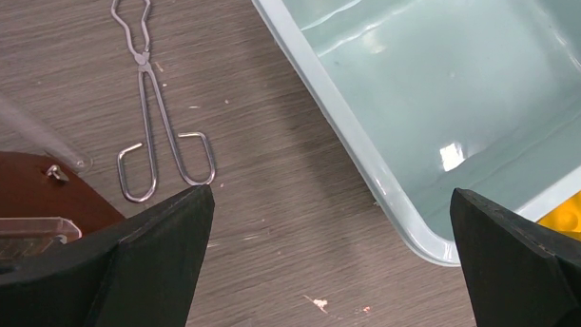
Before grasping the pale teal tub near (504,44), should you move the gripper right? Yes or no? Yes
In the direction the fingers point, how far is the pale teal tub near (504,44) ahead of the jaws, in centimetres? 24.1 cm
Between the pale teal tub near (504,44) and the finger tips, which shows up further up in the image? The pale teal tub near (504,44)
